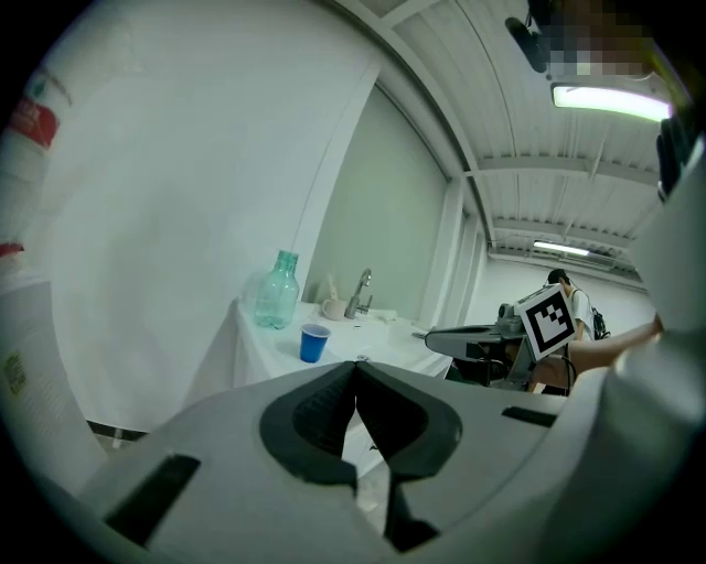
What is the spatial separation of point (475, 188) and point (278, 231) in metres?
3.03

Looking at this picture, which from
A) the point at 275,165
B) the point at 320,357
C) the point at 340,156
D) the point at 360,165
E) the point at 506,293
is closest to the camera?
the point at 320,357

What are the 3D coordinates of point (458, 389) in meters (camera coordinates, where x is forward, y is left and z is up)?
(0.065, -0.052, -0.054)

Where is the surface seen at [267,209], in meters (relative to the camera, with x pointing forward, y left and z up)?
(0.532, 0.308, 0.252)

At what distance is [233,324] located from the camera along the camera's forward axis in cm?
51.8

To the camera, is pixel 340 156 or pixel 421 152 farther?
pixel 421 152

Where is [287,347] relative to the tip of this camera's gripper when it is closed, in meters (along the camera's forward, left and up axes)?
(0.291, 0.181, -0.124)

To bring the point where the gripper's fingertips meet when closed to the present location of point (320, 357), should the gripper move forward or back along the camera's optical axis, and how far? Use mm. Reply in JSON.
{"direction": "forward", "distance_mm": 293}

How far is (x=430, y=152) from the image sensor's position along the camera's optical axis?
151.7 cm

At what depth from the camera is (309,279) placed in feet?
2.80

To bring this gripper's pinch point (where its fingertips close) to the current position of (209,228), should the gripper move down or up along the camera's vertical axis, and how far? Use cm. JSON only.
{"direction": "up", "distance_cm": 21.8}

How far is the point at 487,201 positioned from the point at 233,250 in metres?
3.39

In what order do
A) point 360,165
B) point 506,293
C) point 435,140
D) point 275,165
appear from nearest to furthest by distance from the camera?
point 275,165
point 360,165
point 435,140
point 506,293

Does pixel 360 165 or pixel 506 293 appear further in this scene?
pixel 506 293

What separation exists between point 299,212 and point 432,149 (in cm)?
187.2

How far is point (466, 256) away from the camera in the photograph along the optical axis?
2.56 meters

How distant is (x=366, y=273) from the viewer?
0.72 metres

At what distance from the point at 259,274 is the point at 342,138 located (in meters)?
0.72

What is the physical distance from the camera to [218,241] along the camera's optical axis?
17.69 inches

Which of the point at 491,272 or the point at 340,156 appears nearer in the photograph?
the point at 340,156

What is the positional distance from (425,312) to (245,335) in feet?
6.25

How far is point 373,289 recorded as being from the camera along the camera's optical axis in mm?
1241

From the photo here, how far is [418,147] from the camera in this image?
1350 millimetres

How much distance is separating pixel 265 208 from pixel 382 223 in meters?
0.85

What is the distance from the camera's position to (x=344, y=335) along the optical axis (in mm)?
730

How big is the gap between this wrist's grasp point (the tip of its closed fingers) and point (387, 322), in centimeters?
93.5

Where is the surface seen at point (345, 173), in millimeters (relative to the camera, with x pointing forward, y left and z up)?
(882, 45, 630)
